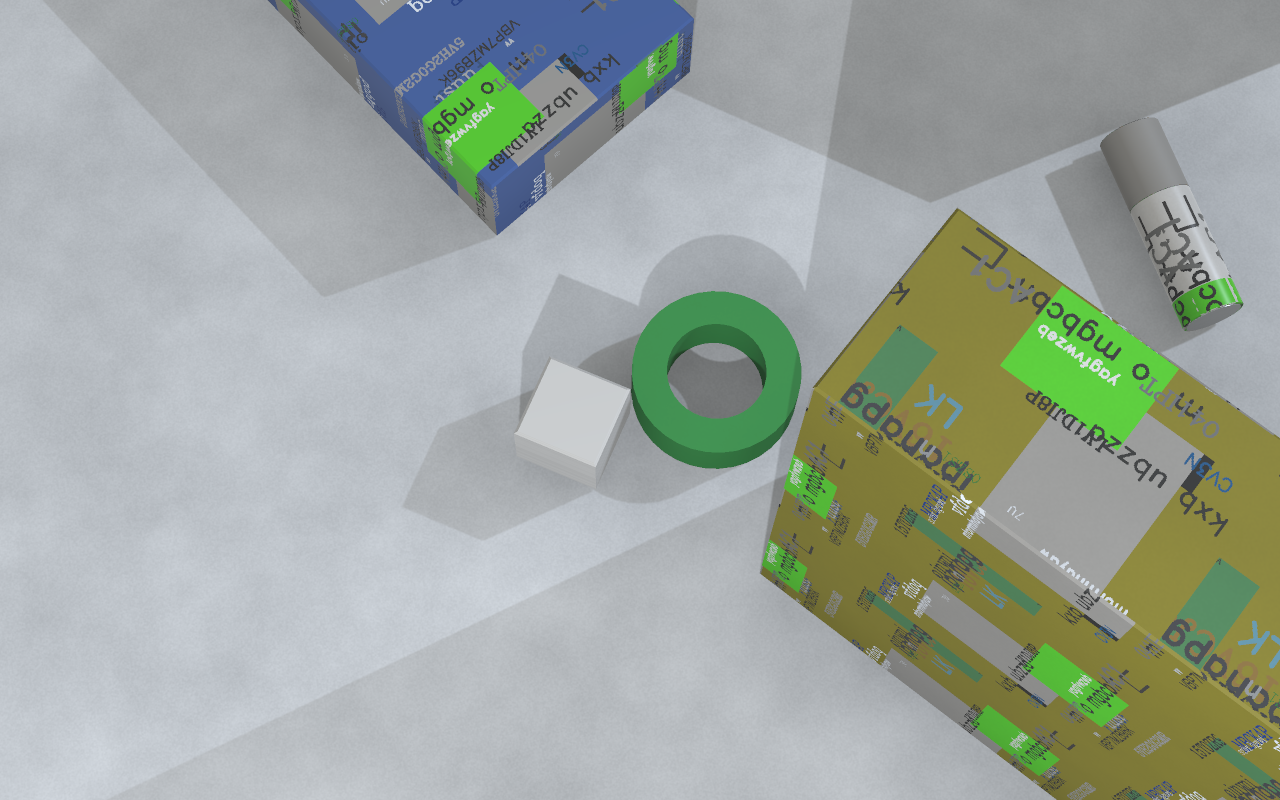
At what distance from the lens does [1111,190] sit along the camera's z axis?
776 mm

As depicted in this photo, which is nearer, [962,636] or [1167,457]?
[1167,457]

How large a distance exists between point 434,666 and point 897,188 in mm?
224

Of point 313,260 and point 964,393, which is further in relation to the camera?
point 313,260

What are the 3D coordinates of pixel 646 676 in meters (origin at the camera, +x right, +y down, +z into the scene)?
(0.002, 0.087, 0.724)

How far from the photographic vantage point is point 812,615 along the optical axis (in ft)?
2.399

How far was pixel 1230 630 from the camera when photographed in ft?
1.741

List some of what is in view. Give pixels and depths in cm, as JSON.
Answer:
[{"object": "battery", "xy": [1171, 224], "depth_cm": 75.1}]

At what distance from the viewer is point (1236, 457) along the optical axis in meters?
0.543

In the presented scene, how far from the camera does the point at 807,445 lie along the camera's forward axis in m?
0.587

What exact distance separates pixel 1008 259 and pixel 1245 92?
0.269 meters

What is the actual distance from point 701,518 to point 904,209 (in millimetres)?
128

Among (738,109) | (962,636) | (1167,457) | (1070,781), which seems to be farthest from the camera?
(738,109)

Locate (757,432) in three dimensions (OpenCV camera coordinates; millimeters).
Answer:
(37, 10, 729)

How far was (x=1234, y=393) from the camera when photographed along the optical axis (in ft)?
2.478

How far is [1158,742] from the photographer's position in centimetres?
59.2

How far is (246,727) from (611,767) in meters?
0.115

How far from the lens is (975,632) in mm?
623
